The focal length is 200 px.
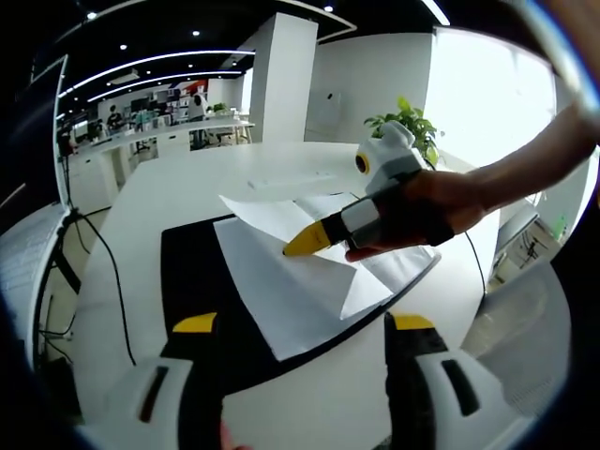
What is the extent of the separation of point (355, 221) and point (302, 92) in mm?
3127

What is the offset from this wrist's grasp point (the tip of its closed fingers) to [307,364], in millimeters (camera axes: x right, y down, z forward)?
(2, 92, 59)

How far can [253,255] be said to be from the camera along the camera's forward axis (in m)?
0.305

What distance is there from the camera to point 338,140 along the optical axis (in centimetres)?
311.3

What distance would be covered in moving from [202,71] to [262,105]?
5.181 metres

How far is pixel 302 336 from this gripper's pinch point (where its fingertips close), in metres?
0.110

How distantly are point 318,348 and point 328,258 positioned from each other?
5.87 inches

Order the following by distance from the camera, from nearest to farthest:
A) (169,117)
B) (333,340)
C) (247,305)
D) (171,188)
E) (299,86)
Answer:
(333,340) → (247,305) → (171,188) → (299,86) → (169,117)

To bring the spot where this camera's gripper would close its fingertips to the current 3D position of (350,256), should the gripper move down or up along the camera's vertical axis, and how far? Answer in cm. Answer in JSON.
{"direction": "up", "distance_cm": 2.4}

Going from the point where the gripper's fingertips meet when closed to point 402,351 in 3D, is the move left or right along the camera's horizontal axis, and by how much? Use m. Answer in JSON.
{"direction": "right", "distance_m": 0.038}

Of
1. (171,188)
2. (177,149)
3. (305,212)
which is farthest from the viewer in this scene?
(177,149)

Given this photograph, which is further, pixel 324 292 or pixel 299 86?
pixel 299 86

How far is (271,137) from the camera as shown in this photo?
2748mm

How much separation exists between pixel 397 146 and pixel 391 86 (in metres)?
2.891

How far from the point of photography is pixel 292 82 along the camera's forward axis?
236.9cm

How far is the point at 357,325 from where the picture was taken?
0.218m

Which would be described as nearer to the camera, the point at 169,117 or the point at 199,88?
the point at 169,117

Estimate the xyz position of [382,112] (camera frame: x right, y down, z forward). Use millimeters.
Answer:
(1145, -1598, 2333)

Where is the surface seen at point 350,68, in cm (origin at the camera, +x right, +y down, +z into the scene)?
(78.1, -257.0, 244.3)

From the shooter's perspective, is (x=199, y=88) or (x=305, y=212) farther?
(x=199, y=88)

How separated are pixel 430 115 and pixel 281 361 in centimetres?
279.3

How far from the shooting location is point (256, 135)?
109.41 inches

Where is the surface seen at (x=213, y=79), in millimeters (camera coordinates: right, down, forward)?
(-3122, -5083, 4986)

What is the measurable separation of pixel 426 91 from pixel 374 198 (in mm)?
2768

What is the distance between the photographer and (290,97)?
99.01 inches

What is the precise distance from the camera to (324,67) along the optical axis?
9.151ft

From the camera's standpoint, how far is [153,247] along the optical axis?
11.26 inches
